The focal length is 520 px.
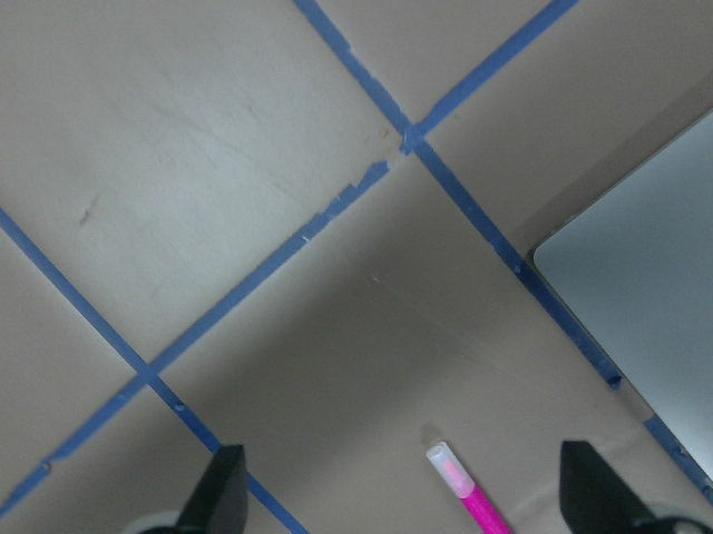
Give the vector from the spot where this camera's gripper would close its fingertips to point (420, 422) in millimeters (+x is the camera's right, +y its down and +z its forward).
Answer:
(29, 48, 194)

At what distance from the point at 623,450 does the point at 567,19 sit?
277 mm

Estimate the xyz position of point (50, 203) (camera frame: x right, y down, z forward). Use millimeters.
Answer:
(-206, -44, 344)

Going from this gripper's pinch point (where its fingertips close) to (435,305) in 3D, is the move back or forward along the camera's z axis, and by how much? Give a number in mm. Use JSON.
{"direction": "forward", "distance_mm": 177}

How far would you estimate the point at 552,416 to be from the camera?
34.6 cm

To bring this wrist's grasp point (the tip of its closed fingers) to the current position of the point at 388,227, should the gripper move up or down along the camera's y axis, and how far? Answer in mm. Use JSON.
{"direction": "up", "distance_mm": 84}

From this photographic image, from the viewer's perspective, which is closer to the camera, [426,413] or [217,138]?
[217,138]

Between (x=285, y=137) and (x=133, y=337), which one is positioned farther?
(x=133, y=337)

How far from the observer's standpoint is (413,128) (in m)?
0.317

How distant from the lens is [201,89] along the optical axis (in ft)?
1.057

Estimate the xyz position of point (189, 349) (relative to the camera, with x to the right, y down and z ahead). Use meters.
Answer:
(-0.117, 0.056, 0.356)

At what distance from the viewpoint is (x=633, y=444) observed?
0.345 meters

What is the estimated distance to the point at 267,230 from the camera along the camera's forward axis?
33.6 cm

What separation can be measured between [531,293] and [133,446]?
0.300 metres

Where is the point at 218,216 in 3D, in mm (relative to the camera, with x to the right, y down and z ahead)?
(-92, -34, 337)

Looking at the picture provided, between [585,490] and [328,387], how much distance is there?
24.0 centimetres

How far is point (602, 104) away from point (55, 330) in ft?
1.271

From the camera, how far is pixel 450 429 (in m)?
0.353

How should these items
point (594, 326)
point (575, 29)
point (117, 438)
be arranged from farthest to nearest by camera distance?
point (117, 438) → point (594, 326) → point (575, 29)

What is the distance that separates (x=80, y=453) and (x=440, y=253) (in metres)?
0.299

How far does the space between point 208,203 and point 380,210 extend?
112 millimetres

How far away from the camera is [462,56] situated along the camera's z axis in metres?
0.307

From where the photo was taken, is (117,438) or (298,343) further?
(117,438)

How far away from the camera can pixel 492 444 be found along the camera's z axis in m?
0.353

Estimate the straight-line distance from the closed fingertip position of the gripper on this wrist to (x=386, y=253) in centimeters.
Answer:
18.6

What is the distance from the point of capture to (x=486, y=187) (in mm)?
320

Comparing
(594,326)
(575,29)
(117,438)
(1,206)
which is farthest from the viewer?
(117,438)
